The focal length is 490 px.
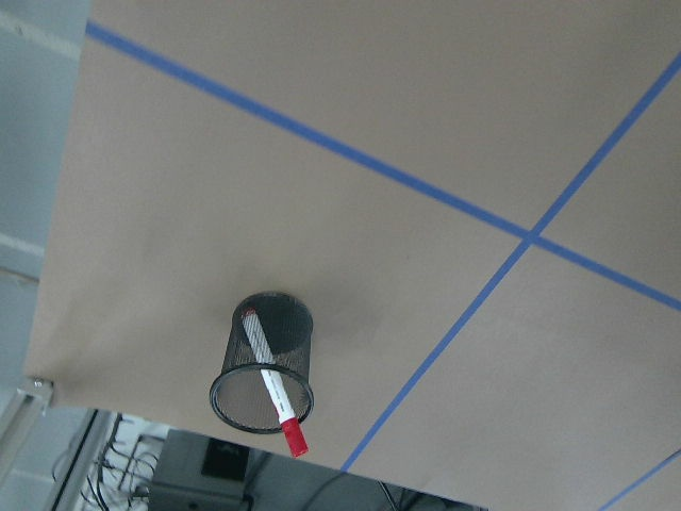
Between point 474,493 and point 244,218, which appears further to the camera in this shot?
point 474,493

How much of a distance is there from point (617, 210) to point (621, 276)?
0.080 meters

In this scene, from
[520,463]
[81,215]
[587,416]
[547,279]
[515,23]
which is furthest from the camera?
[520,463]

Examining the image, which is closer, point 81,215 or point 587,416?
point 81,215

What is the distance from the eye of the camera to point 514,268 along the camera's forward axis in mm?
482

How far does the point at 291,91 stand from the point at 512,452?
54.7 cm

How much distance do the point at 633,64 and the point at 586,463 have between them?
0.538 metres

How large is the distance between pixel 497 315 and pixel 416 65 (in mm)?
273

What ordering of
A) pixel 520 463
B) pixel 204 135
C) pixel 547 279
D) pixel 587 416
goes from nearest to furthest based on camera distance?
1. pixel 204 135
2. pixel 547 279
3. pixel 587 416
4. pixel 520 463

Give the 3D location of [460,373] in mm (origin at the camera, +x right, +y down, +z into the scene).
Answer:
(137, 132, 566)

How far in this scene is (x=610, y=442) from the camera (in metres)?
0.649

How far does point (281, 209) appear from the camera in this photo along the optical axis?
43.9cm

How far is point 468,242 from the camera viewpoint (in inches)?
18.22

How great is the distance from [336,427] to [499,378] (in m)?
0.208

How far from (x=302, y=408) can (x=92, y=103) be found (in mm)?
313

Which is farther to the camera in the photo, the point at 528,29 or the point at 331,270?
the point at 331,270

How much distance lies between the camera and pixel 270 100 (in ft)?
1.258

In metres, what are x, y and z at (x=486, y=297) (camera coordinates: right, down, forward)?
(0.148, 0.041, 0.502)

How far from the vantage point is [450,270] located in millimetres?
481

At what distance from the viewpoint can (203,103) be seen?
0.383m

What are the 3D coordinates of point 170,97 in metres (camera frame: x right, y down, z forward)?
(-0.131, -0.123, 0.380)

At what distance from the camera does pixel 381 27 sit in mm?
353

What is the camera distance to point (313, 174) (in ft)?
1.378
